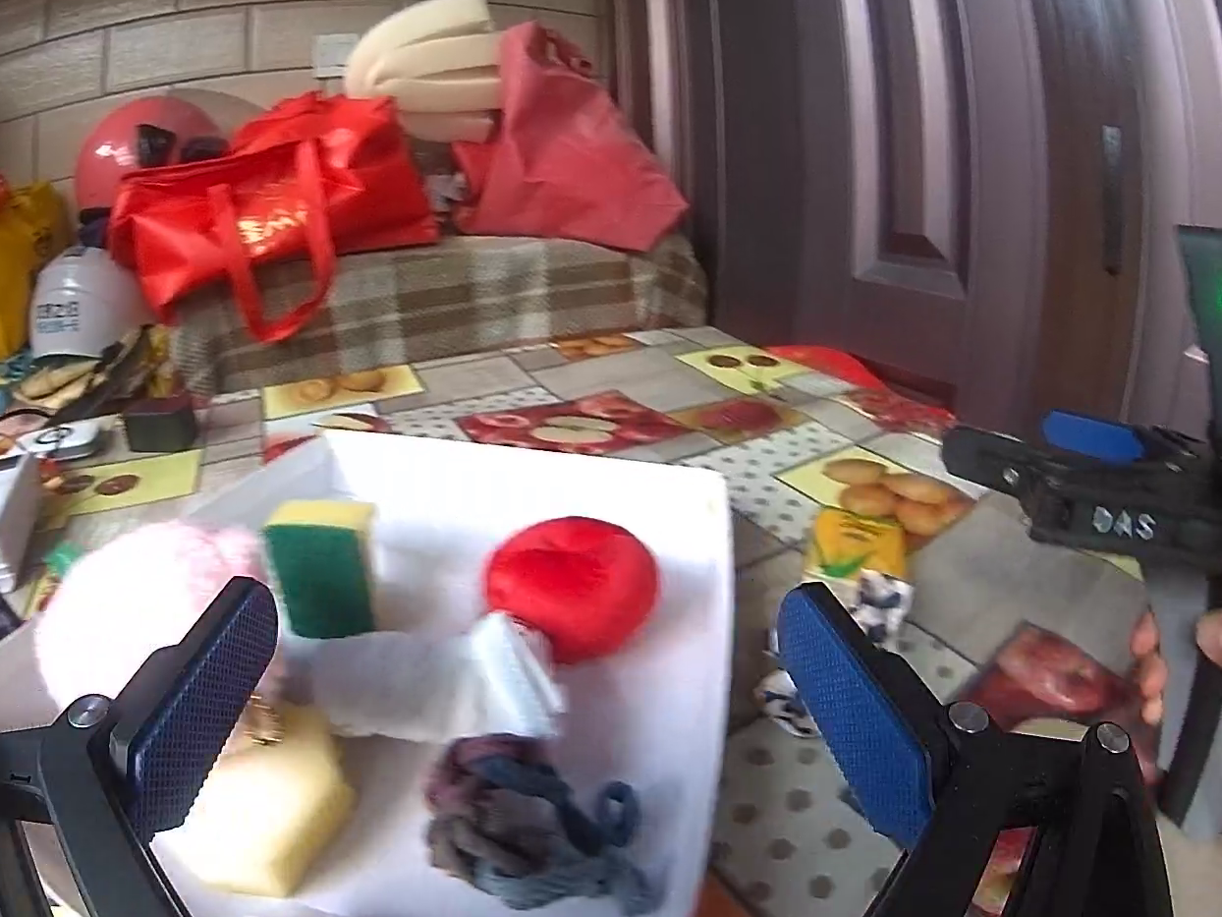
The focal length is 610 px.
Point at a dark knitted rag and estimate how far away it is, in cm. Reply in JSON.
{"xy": [535, 822], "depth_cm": 14.0}
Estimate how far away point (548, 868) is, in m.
0.125
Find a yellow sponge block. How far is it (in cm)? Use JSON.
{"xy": [280, 812], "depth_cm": 13.5}
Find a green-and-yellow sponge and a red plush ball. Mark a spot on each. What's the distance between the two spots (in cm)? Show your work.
Green-and-yellow sponge: at (319, 571), depth ~ 23.1 cm
Red plush ball: at (575, 586), depth ~ 21.5 cm
Gap in the image plane ~ 10.2 cm
Depth gap = 23.1 - 21.5 = 1.6 cm
Total distance = sqrt(gap in the image plane**2 + depth gap**2) = sqrt(10.2**2 + 1.6**2) = 10.3 cm
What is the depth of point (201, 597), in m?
0.126
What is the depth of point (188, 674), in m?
0.075
